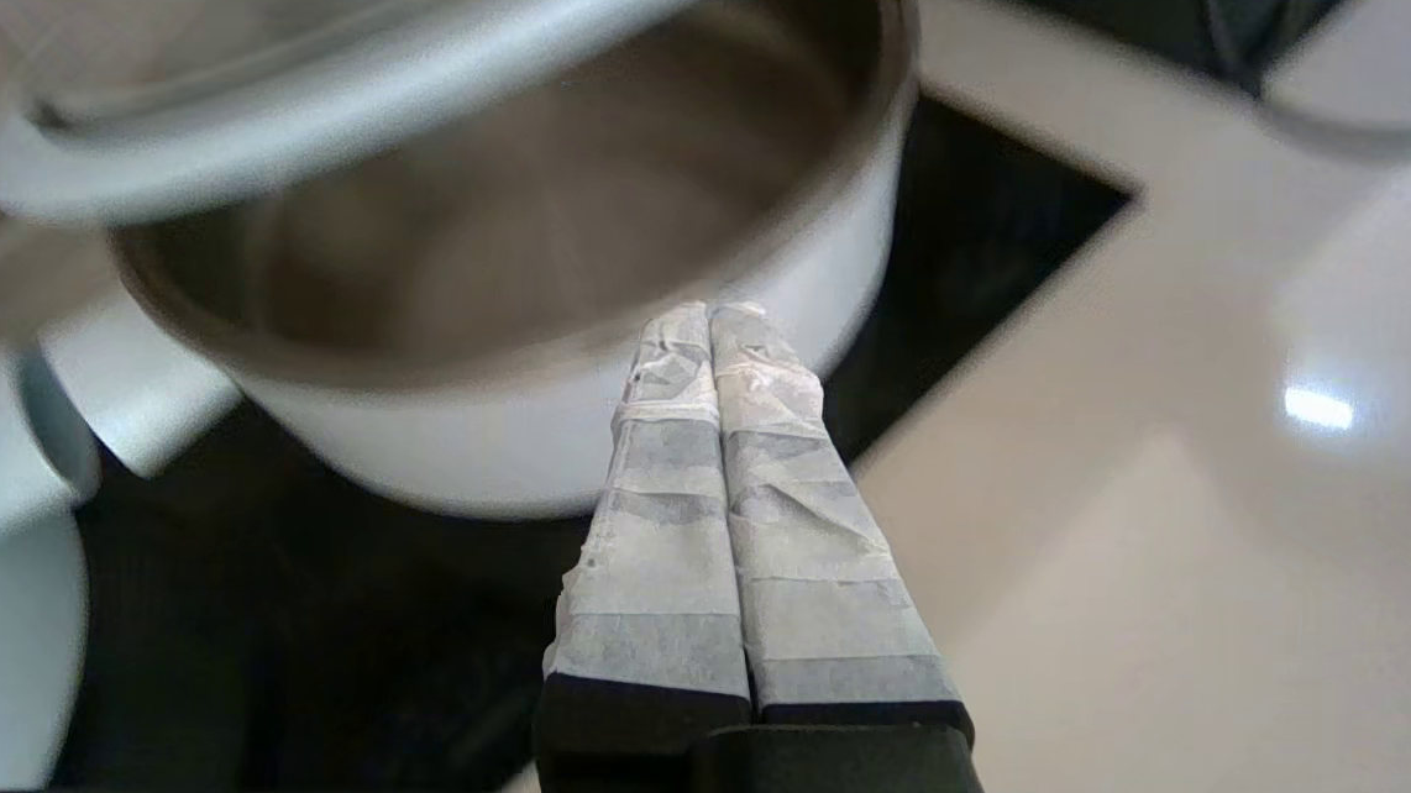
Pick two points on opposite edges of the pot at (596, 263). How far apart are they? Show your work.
Real size ≈ 23.2 cm
Edge pixels: (264, 406), (902, 132)
Size in pixels = √((902 − 264)² + (406 − 132)²) = 694 px
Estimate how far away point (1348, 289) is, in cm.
32.6
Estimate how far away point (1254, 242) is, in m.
0.35
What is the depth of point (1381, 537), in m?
0.28
